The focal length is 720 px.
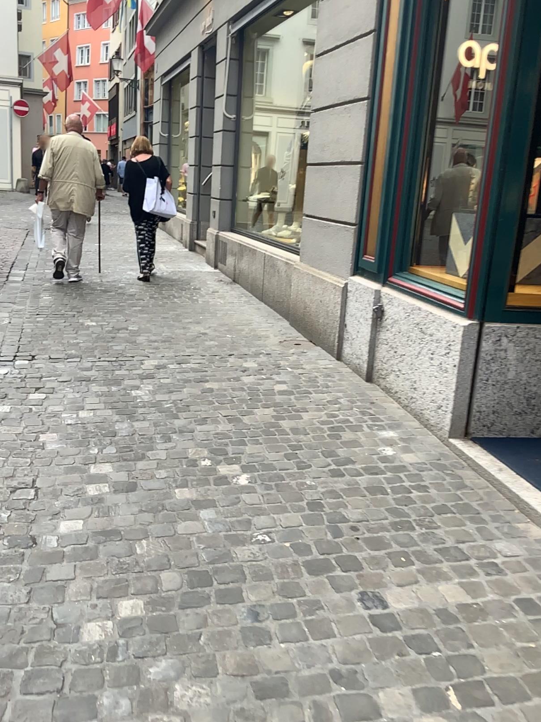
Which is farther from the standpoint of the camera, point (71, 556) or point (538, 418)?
point (538, 418)

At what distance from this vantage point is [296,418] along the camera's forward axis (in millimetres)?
3851

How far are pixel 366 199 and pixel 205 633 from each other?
9.97 ft

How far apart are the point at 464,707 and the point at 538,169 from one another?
337 cm

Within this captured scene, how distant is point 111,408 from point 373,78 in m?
2.47

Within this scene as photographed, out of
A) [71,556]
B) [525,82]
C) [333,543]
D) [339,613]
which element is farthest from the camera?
[525,82]

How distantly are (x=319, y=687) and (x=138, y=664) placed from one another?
48cm

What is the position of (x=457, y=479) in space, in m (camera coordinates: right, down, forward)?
(0.83, 0.52, 3.17)

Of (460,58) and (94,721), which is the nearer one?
(94,721)

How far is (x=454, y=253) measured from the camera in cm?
435

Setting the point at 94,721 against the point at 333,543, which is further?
the point at 333,543

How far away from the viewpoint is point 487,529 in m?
2.74

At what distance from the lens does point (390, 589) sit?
2324 millimetres

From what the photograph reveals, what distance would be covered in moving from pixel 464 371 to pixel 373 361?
105cm

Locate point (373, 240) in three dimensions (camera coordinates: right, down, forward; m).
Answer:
(0.63, -0.74, 4.41)

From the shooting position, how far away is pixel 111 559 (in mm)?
2406

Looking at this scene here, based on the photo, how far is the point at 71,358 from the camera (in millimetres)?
4729

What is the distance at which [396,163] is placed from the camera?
4276mm

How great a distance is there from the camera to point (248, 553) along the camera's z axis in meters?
2.50

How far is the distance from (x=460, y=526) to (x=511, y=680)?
34.2 inches

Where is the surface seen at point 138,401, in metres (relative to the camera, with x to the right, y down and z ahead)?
(-0.73, 0.23, 3.97)

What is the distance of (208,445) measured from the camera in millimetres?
3429

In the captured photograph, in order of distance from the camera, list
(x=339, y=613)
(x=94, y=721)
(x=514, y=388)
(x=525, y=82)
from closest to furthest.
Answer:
(x=94, y=721)
(x=339, y=613)
(x=525, y=82)
(x=514, y=388)
